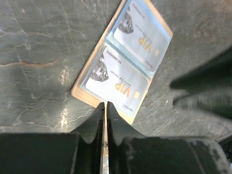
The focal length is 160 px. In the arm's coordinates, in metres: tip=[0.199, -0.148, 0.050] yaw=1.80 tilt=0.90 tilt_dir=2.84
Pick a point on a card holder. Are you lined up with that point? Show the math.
Card holder: at (82, 93)
Going straight down, the gripper lands at: (87, 99)
Gap right in the image ≈ -0.005 m
Gap up in the image ≈ 0.008 m
Image right, in the arm's axes = (cos(yaw), sin(yaw)) = (cos(1.80), sin(1.80)) = (-0.227, 0.974)
Image up, in the arm's axes = (-sin(yaw), cos(yaw)) = (-0.974, -0.227)
Move = gap right × image right + gap up × image up = -0.005 × (-0.227, 0.974) + 0.008 × (-0.974, -0.227) = (-0.007, -0.007) m
New position = tip + move = (0.199, -0.148) + (-0.007, -0.007) = (0.192, -0.155) m
Distance to move = √((-0.007)² + (-0.007)²) = 0.010 m
Lined up (within 0.02 m)? 0.010 < 0.02, so yes
